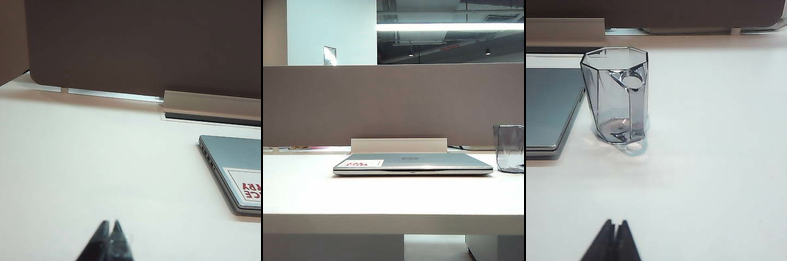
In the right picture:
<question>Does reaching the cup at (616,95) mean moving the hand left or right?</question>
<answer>Left</answer>
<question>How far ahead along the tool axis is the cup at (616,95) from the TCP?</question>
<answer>229 millimeters</answer>
